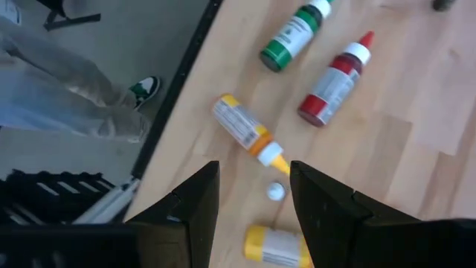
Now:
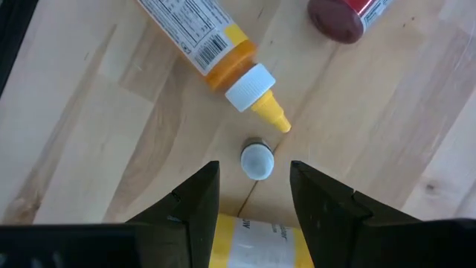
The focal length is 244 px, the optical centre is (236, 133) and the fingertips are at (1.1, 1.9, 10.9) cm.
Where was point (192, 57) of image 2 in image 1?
[241, 142]
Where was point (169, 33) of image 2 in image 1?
[230, 132]
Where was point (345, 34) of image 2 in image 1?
[317, 124]
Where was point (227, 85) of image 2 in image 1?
[258, 153]
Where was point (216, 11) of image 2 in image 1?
[251, 120]
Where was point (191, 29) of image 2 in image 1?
[240, 129]
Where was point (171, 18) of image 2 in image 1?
[231, 125]
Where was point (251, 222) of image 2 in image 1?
[277, 229]
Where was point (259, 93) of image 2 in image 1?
[273, 156]
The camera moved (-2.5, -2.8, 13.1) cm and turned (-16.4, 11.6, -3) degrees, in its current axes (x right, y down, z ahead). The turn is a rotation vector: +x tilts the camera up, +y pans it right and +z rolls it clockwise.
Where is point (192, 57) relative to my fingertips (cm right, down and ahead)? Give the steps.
Same point in image 1: (241, 142)
Lens distortion: small
Corrected for the turn = (241, 142) rotated by (16.4, -11.6, 3) degrees = (192, 69)
Parallax in y = 69 − 57 = 12 px
Pixels from centre = 69 − 133 = -64 px
Depth = (focal length × move down − pixels from centre × move ahead) ÷ parallax = (244 × (-2.8) − (-64) × 13.1) ÷ 12 = (-683.2 − (-838.4)) ÷ 12 = 155.2 ÷ 12 = 12.9 cm
Right of the camera = (x − centre x) × depth ÷ focal length = (192 − 236) × 12.9 ÷ 244 = -2.3 cm
Down from the camera = (y − centre y) × depth ÷ focal length = (57 − 133) × 12.9 ÷ 244 = -4.0 cm
Offset = (right, down, depth) − fingertips = (-2.3, -4.0, 12.9) − (1.1, 1.9, 10.9) = (-3.4, -5.9, 2.0) cm
Between the fingers? no
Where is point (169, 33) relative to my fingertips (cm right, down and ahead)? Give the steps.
Same point in image 1: (230, 132)
Lens distortion: small, but the shift is too small to rely on once the turn is undone
Depth by eye ≈ 12.7 cm
Right of the camera = (x − centre x) × depth ÷ focal length = (169 − 236) × 12.7 ÷ 244 = -3.5 cm
Down from the camera = (y − centre y) × depth ÷ focal length = (33 − 133) × 12.7 ÷ 244 = -5.2 cm
Offset = (right, down, depth) − fingertips = (-3.5, -5.2, 12.7) − (1.1, 1.9, 10.9) = (-4.6, -7.1, 1.8) cm
Between the fingers? no
